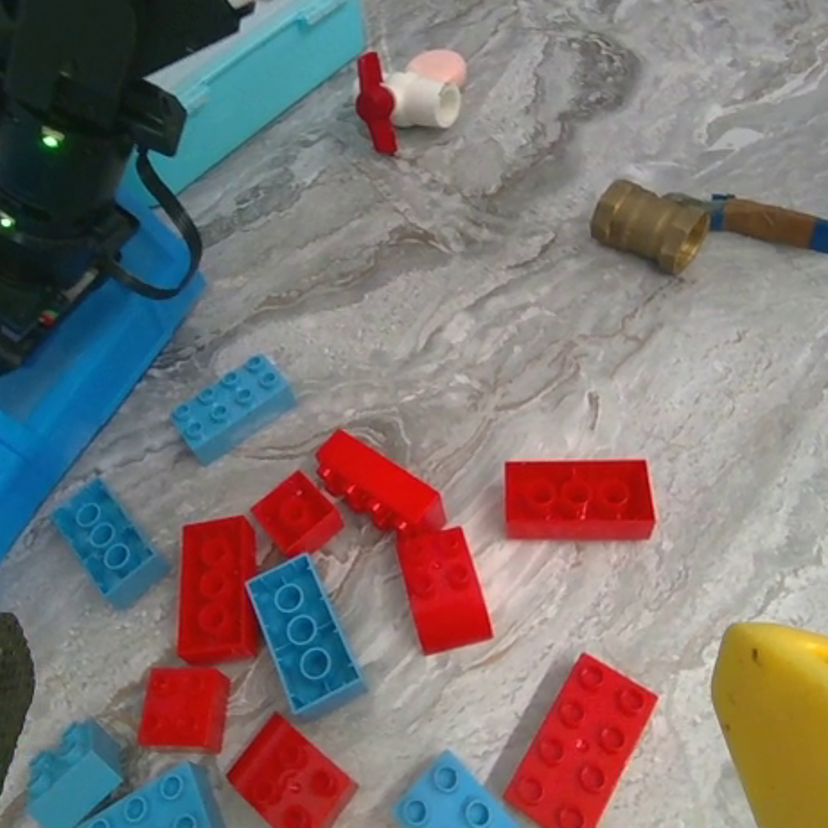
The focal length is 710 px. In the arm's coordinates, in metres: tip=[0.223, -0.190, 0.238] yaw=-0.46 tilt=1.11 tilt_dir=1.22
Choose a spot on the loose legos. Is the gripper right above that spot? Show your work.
Loose legos: pixel (581, 500)
Where the gripper would land: below the image
Error right in the image ≈ 0.055 m
Error up in the image ≈ 0.129 m
Image right, in the arm's axes = (cos(yaw), sin(yaw)) = (cos(-0.46), sin(-0.46)) = (0.896, -0.444)
Image up, in the arm's axes = (-sin(yaw), cos(yaw)) = (0.444, 0.896)
Move = error right · image right + error up · image up = 0.055 · (0.896, -0.444) + 0.129 · (0.444, 0.896) = (0.107, 0.091) m
Target = tip + move = (0.223, -0.190) + (0.107, 0.091) = (0.330, -0.099) m
Length of the move = √(0.107² + 0.091²) = 0.140 m
Lined up (within 0.02 m)? 0.140 ≥ 0.02, so no
